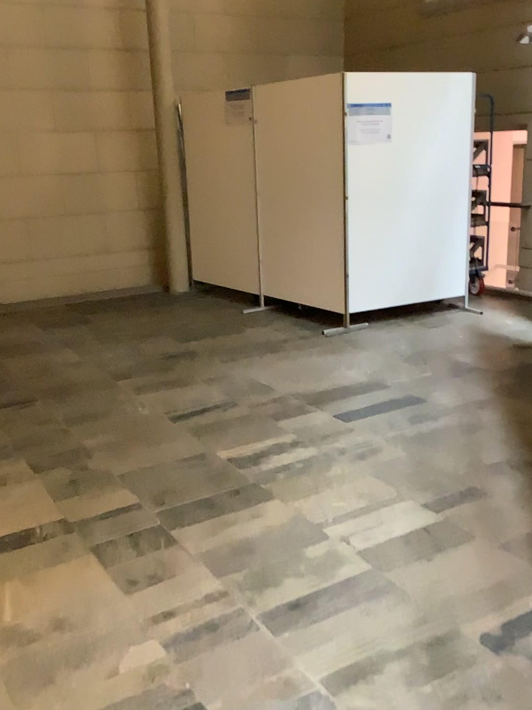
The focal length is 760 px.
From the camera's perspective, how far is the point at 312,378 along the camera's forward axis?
485cm

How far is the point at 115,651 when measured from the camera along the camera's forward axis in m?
2.32

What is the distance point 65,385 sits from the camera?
4922 millimetres

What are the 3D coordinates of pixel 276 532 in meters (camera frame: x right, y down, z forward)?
(0.04, 0.70, 2.99)

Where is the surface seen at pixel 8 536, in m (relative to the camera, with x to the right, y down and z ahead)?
(-1.03, 0.72, 3.04)

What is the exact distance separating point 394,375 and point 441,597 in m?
2.43

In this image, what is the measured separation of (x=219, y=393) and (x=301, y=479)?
1.34m

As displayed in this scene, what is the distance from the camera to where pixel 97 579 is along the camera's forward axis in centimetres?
271

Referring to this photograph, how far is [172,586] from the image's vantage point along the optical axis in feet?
8.69

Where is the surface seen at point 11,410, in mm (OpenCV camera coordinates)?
(-1495, 329, 4496)

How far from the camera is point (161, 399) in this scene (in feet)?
15.1

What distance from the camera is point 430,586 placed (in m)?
2.57

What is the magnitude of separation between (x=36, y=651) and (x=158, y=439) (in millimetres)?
1733

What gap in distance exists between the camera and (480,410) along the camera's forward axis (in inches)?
164

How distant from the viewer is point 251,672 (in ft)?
7.22

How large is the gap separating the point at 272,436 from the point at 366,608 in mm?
1593
